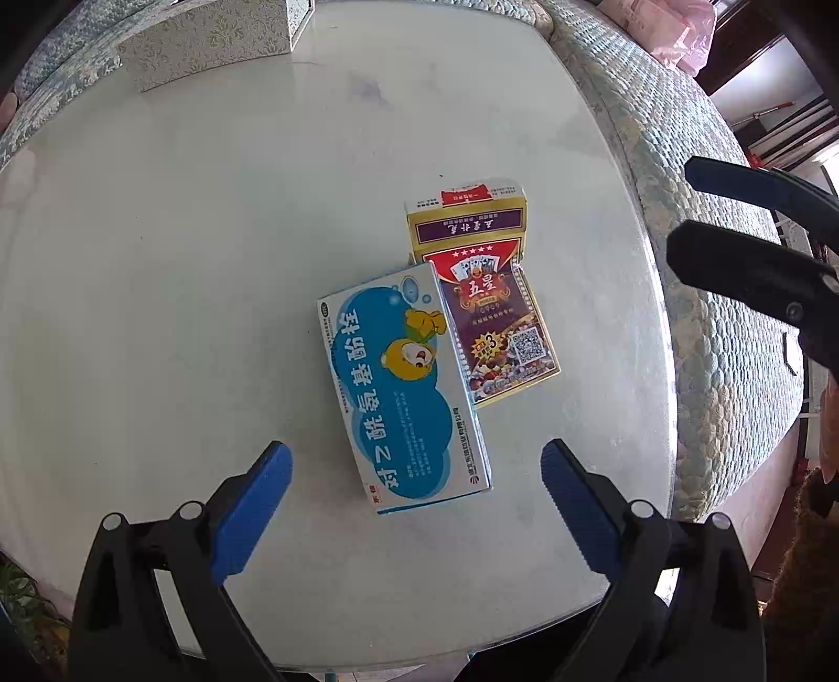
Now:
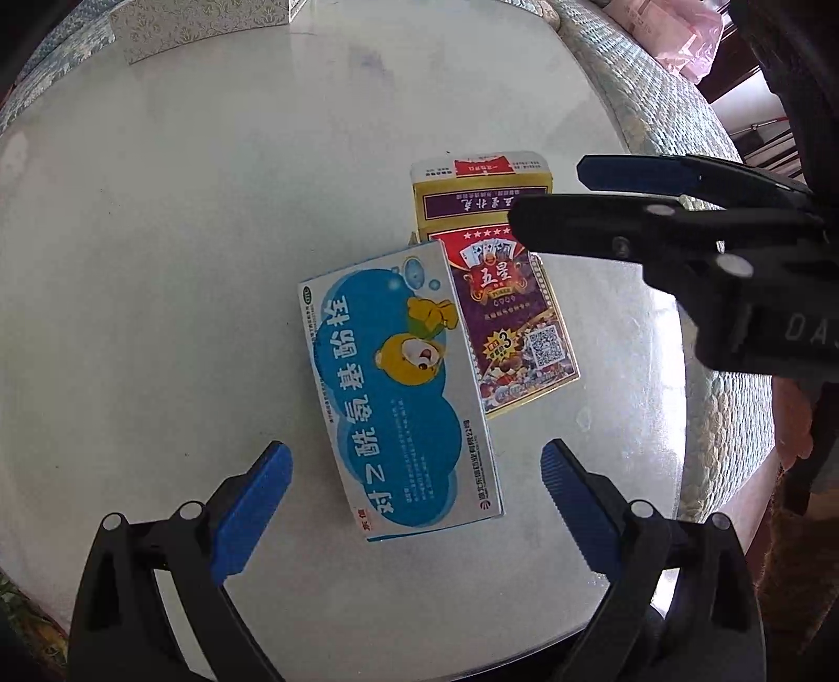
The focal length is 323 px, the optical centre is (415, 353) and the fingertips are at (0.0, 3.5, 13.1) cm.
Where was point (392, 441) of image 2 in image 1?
[396, 426]
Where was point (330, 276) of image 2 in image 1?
[343, 293]
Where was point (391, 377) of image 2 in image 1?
[394, 374]
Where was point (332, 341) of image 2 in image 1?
[346, 347]
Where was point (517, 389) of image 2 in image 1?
[502, 383]
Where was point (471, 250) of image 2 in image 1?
[459, 266]
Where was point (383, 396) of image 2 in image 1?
[387, 389]
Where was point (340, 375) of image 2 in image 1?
[353, 374]
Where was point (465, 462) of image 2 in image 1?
[456, 443]
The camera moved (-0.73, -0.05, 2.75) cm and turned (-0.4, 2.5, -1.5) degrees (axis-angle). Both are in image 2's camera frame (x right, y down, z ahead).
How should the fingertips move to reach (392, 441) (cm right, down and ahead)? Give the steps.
Same point in image 1: (396, 426)
Lens distortion: small
Corrected for the turn = (396, 426) rotated by (0.4, -2.5, 1.5) degrees = (380, 423)
Shift in y = 423 - 441 = -18 px
Pixels from centre = 423 - 353 = 70 px
Depth = (focal length * move down - pixels from centre * move ahead) / shift = (323 * (-0.05) - 70 * 2.75) / (-18) = (-16.15 - 192.5) / (-18) = -208.65 / (-18) = 11.6 cm
Right of the camera = (x - centre x) * depth / focal length = (392 - 415) * 11.6 / 323 = -0.8 cm
Down from the camera = (y - centre y) * depth / focal length = (441 - 353) * 11.6 / 323 = 3.2 cm
Offset = (right, down, depth) - fingertips = (-0.8, 3.2, 11.6) - (0.0, 3.5, 13.1) = (-0.8, -0.3, -1.5) cm
Between the fingers? yes
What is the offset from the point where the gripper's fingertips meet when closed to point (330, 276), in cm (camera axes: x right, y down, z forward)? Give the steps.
Same point in image 1: (343, 293)
Lens distortion: too large to triangulate
Depth ~ 12.0 cm
Right of the camera ~ -3.3 cm
Down from the camera ~ -3.0 cm
Offset = (right, down, depth) - fingertips = (-3.3, -3.0, 12.0) - (0.0, 3.5, 13.1) = (-3.3, -6.5, -1.1) cm
Between the fingers? no
